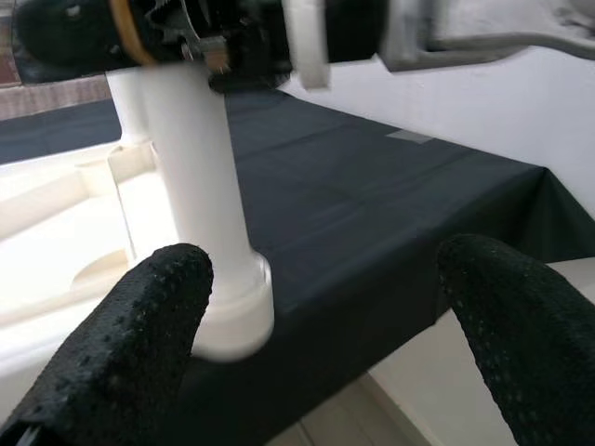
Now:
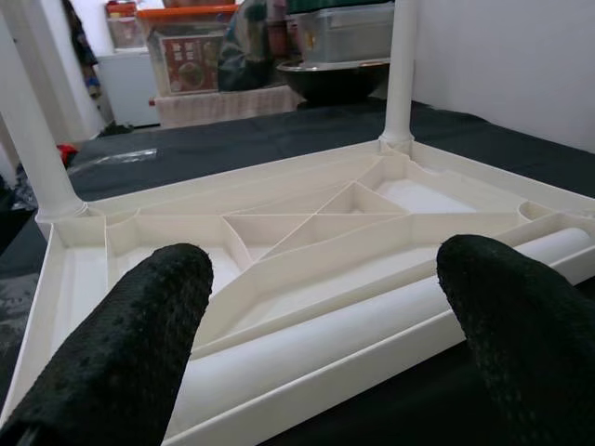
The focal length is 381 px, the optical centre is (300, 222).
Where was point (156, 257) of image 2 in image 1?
on the gripper
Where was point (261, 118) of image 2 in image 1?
[50, 113]
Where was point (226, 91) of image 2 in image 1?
[32, 83]
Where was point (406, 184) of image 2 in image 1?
[155, 175]
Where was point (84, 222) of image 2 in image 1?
out of view
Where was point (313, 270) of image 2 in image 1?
out of view
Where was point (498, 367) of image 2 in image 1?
on the gripper
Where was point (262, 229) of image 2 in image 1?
out of view
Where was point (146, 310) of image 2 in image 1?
on the gripper
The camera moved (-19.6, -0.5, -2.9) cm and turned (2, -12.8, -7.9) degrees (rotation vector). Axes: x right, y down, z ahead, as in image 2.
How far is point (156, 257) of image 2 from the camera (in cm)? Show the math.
Match in image 1: it moves with the camera, so can't triangulate
Depth ≈ 8.6 cm
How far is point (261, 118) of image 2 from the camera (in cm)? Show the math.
Match in image 1: (50, 113)
Lens distortion: small
Without the rotation = (50, 113) rotated by (-2, 12.8, 7.9) degrees = (173, 114)
Disparity in x = 173 - 261 = -88 px
Pixels from centre = 173 - 300 = -127 px
Depth = (focal length × move right - pixels from centre × move ahead) / disparity = (381 × (-19.6) - (-127) × (-2.9)) / (-88) = (-7467.6 - 368.3) / (-88) = -7835.9 / (-88) = 89.0 cm
